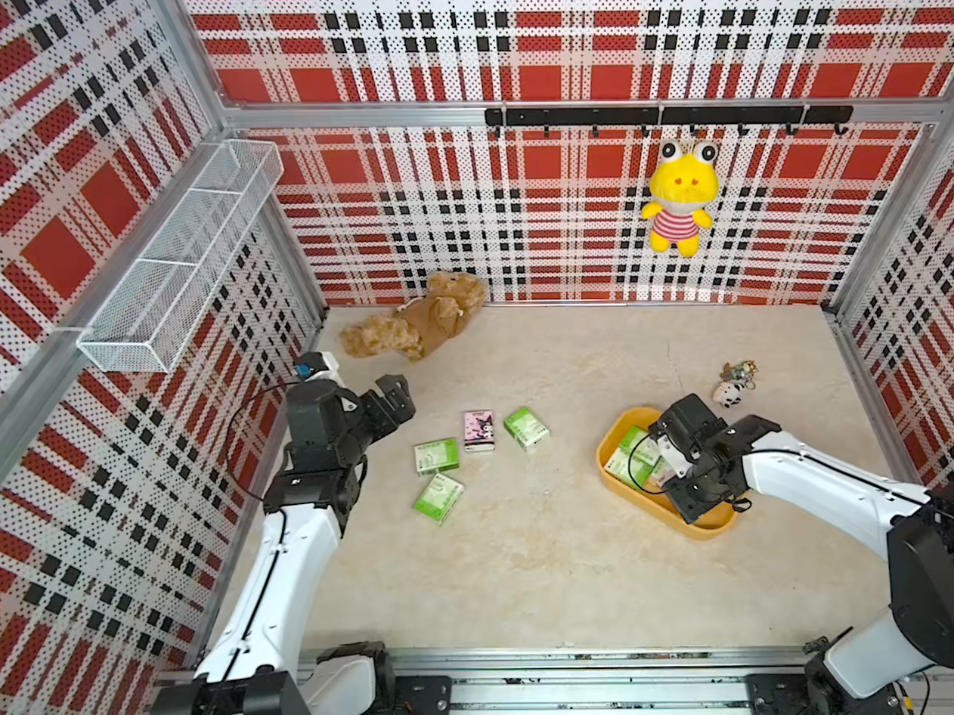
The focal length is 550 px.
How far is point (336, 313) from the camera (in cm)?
125.5
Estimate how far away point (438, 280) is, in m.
1.147
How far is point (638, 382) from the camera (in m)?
1.106
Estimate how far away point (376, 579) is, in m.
0.866
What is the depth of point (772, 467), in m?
0.590
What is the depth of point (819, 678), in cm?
66.5
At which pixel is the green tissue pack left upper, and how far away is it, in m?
(438, 455), 0.973 m
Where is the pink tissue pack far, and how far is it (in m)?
(478, 426), 1.013 m
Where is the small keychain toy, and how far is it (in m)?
(727, 391), 1.069 m
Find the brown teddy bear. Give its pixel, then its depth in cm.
(450, 300), 106.9 cm
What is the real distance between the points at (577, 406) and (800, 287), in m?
0.593
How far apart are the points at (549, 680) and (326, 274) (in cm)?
92.4
